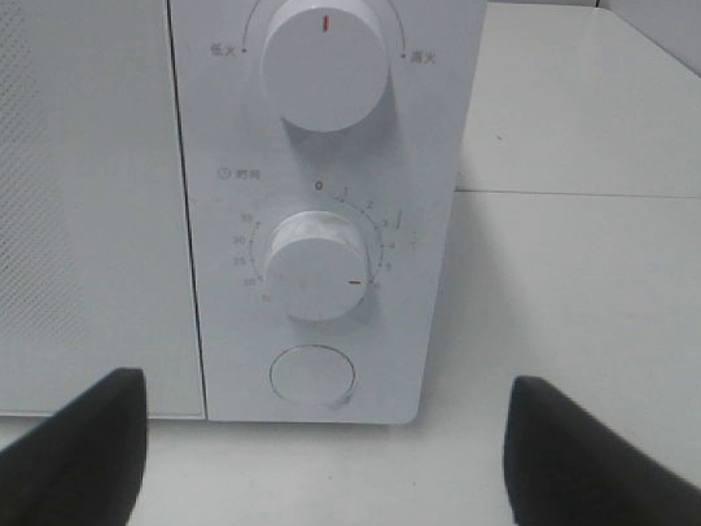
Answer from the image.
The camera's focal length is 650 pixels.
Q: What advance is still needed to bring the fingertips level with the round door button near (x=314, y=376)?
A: 0.133 m
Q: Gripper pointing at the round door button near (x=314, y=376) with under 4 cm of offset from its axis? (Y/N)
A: N
